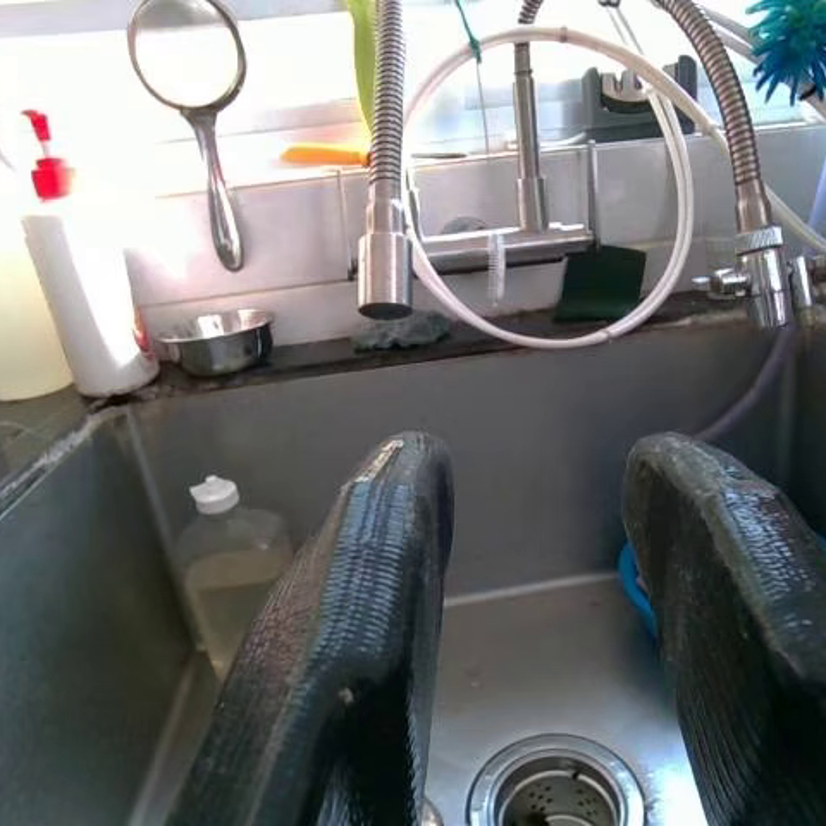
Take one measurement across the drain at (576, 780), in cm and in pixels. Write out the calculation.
Actual size ≈ 10.2 cm
Endpoints: (475, 780), (635, 780)
Apparent size = 635 − 475 = 160 px
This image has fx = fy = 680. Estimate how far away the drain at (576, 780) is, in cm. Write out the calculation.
Distance = focal length × actual size ÷ apparent size = 680 × 10.2 ÷ 160 = 43.3 cm
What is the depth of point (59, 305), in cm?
46.1
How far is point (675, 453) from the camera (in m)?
0.089
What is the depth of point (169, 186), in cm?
51.7
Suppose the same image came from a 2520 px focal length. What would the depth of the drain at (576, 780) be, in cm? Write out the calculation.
Distance = focal length × actual size ÷ apparent size = 2520 × 10.2 ÷ 160 = 160.7 cm
